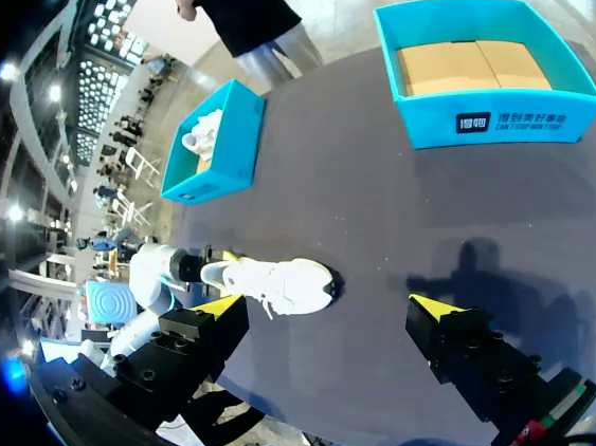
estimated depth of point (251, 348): 50.7 cm
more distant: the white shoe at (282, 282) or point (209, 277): point (209, 277)
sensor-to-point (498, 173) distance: 24.5 cm
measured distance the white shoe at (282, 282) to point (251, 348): 27.5 cm
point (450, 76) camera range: 30.0 cm
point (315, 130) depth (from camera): 48.4 cm
